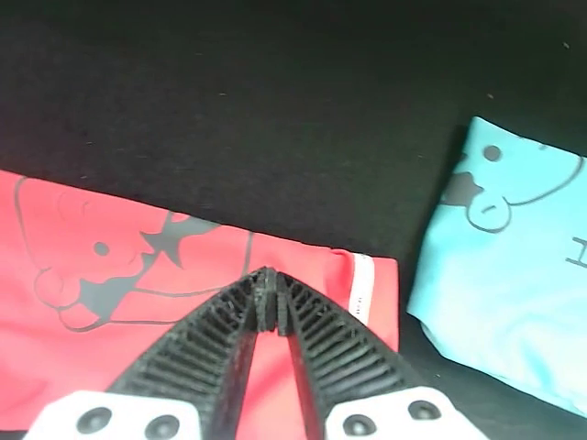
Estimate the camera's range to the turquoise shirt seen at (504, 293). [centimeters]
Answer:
24.8 cm from the camera.
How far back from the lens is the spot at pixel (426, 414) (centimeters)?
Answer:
It's 7.8 cm away.
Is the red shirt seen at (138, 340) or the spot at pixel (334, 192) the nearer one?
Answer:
Looks like the red shirt seen at (138, 340).
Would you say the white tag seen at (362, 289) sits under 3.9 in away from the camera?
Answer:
no
